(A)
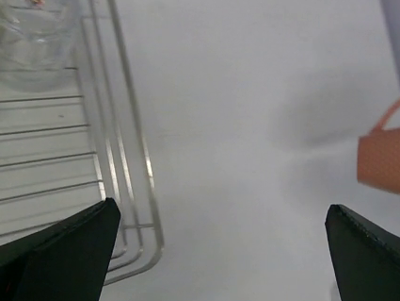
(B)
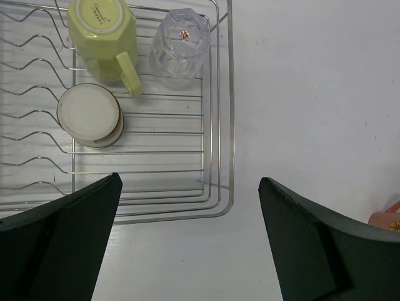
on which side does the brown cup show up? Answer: Left.
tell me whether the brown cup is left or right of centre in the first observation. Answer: Right.
